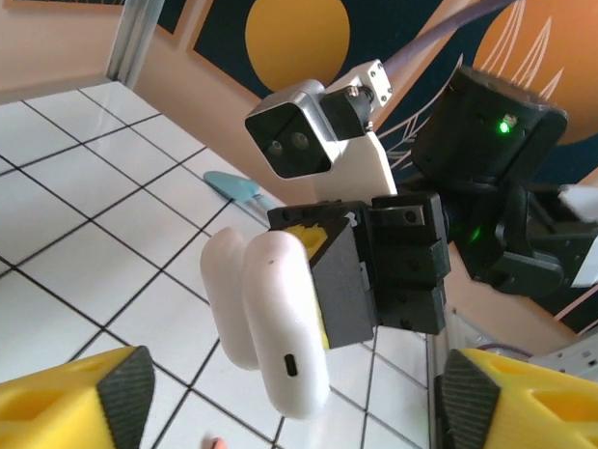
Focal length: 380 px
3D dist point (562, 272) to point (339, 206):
7 inches
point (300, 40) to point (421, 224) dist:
21 inches
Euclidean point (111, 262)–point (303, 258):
14 inches
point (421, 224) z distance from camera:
7 inches
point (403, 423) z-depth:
19 inches
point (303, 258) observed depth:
5 inches
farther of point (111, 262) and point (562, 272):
point (111, 262)
